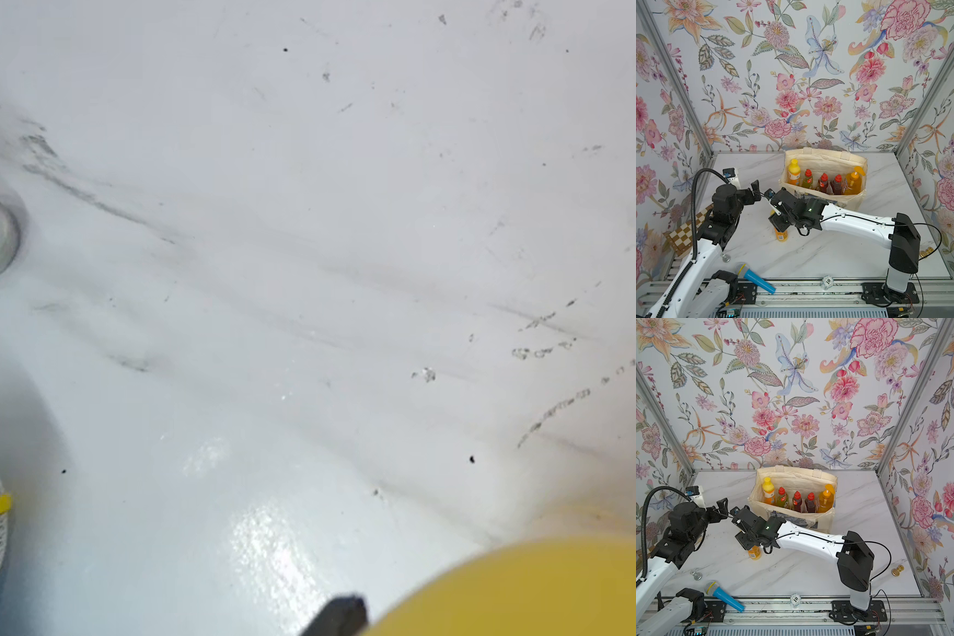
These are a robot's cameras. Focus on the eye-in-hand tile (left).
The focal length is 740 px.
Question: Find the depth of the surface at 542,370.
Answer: 0.248 m.

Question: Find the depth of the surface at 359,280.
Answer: 0.275 m.

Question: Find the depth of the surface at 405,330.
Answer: 0.267 m.

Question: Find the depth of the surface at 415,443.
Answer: 0.261 m.

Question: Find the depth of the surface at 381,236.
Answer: 0.274 m.

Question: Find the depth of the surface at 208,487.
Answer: 0.286 m.

